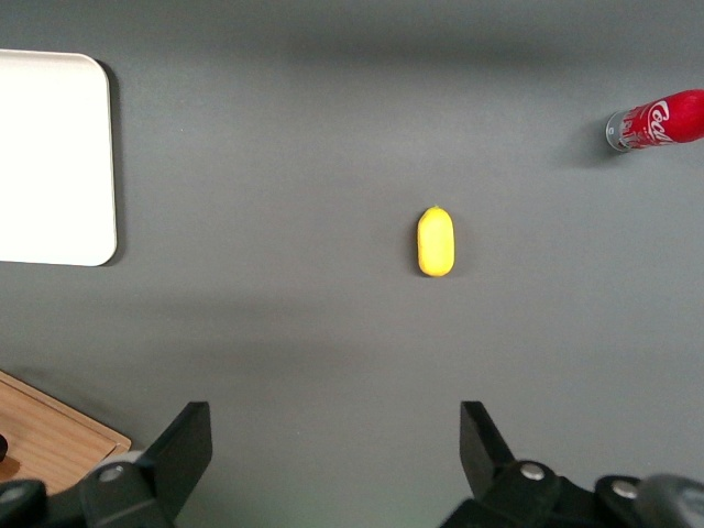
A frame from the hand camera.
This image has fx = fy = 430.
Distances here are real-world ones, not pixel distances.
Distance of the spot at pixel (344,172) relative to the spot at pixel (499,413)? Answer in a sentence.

It comes to 40.1 cm.

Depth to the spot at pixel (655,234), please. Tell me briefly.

Roughly 55.5 cm.

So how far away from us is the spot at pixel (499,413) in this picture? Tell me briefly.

Depth: 60.3 cm.

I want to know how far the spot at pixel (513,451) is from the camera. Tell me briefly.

Maybe 61.3 cm.

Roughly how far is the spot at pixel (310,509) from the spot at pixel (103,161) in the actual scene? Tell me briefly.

Around 57.4 cm, point to point.

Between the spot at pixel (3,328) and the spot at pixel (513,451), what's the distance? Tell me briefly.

About 74.5 cm, straight-line.

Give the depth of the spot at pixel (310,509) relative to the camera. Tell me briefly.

63.4 cm or so.

